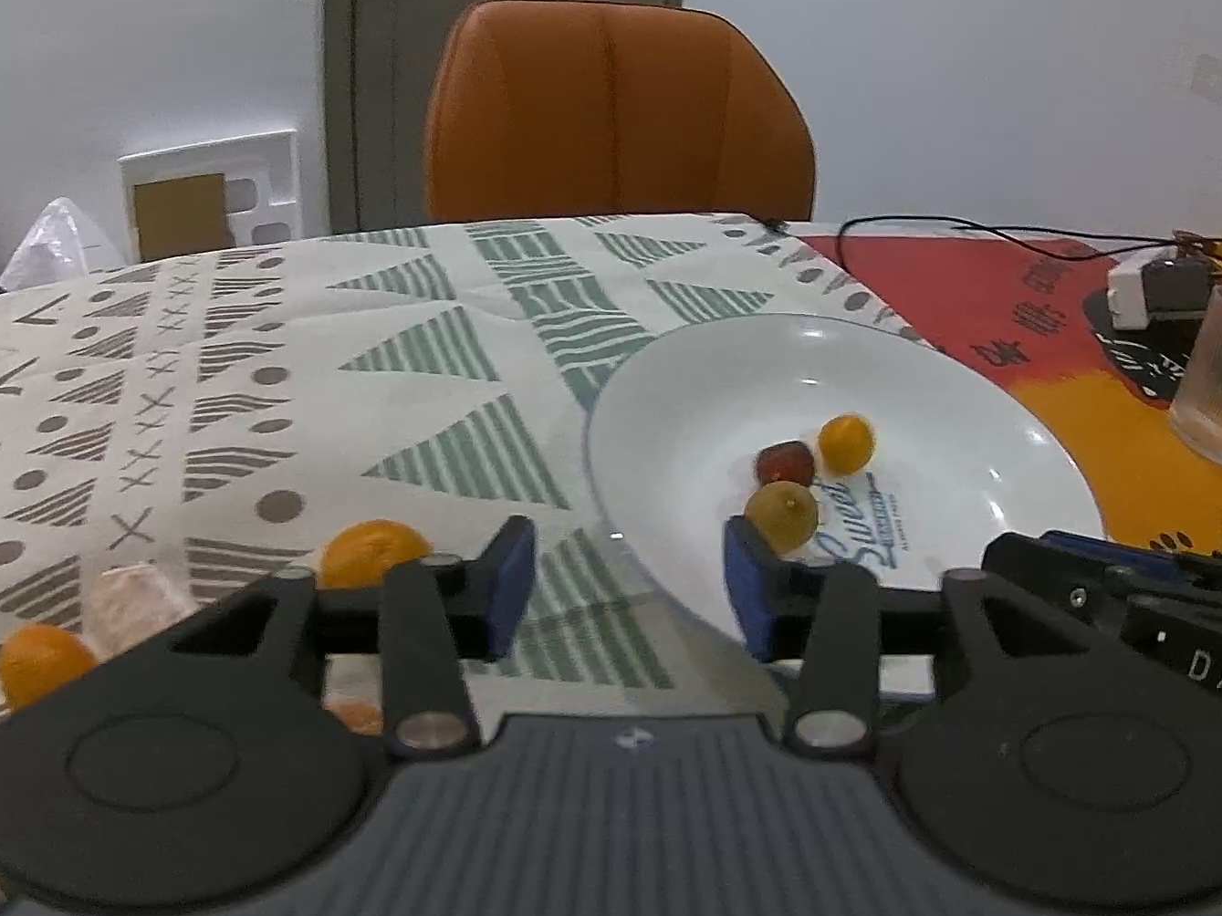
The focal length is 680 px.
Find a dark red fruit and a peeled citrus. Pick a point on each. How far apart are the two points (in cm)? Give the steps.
Dark red fruit: pixel (783, 463), depth ~ 25.7 cm
Peeled citrus: pixel (362, 553), depth ~ 18.8 cm
Gap in the image plane ~ 14.1 cm
Depth gap = 25.7 - 18.8 = 6.9 cm
Straight-line distance = sqrt(gap in the image plane**2 + depth gap**2) = sqrt(14.1**2 + 6.9**2) = 15.7 cm
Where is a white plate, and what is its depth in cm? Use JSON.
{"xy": [966, 467], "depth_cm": 27.9}
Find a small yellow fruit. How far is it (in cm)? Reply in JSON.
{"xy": [844, 442], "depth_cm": 27.1}
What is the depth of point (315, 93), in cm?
137.2
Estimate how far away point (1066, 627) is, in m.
0.072
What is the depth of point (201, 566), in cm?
20.1
